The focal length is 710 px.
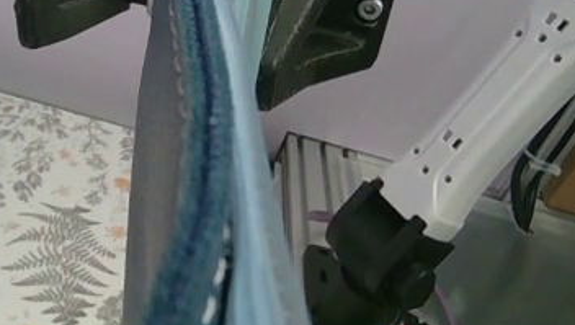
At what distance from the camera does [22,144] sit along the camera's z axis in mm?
711

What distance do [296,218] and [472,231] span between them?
229 millimetres

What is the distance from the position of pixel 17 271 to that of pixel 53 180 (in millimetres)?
132

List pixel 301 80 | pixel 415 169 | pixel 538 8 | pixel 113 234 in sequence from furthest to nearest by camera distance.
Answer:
pixel 113 234
pixel 415 169
pixel 538 8
pixel 301 80

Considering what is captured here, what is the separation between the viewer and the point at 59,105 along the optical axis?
2.824 feet

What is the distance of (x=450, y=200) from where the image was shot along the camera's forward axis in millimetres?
547

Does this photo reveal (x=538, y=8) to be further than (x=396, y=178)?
No

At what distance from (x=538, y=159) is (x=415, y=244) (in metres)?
0.405

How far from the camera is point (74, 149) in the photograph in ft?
2.417

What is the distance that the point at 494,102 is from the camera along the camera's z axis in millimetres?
532

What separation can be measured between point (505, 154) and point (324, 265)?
228mm

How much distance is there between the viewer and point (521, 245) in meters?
0.888

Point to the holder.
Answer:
[198, 273]

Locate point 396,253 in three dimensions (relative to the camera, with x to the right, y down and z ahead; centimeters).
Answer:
(7.8, 6.9, 55.4)

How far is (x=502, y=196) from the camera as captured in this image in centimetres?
95.8

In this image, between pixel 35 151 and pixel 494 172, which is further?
pixel 35 151

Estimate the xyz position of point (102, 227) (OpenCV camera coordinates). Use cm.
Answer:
(-17.8, 6.2, 65.8)

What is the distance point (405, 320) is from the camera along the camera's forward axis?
27.49 inches
